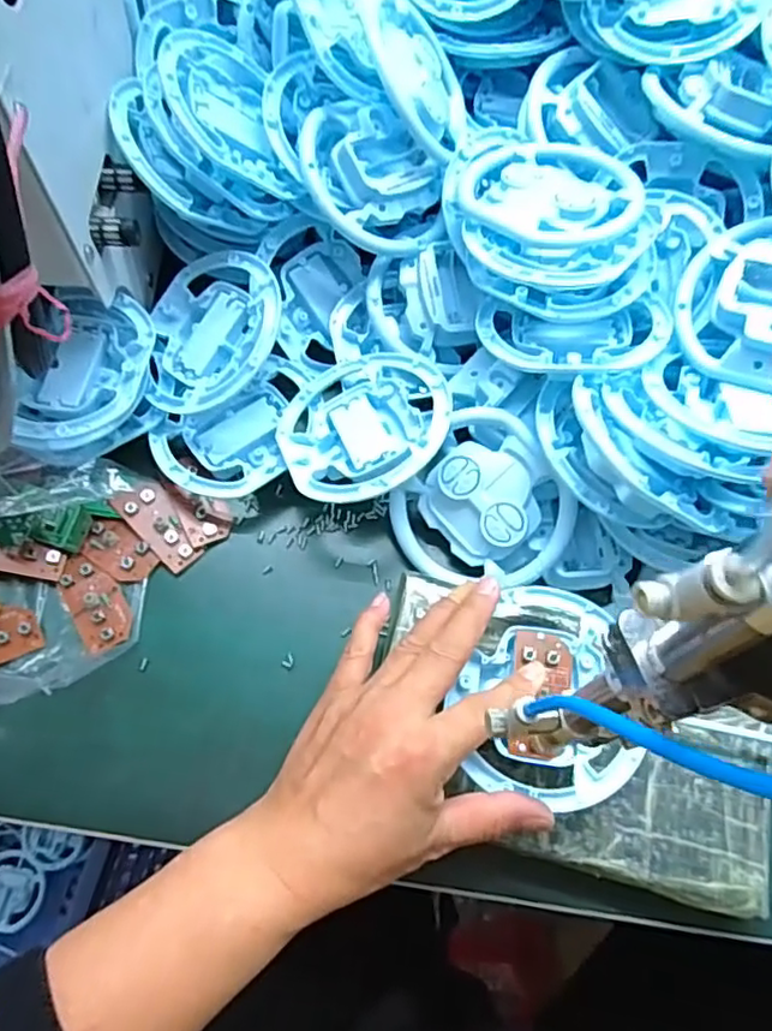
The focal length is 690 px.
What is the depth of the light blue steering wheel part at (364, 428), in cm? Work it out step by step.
Edges: (276, 428), (450, 428)
Real size ≈ 10.2 cm
Apparent size = 450 − 276 = 174 px
Distance from the camera = focal length × real size ÷ apparent size = 690 × 10.2 ÷ 174 = 40.4 cm
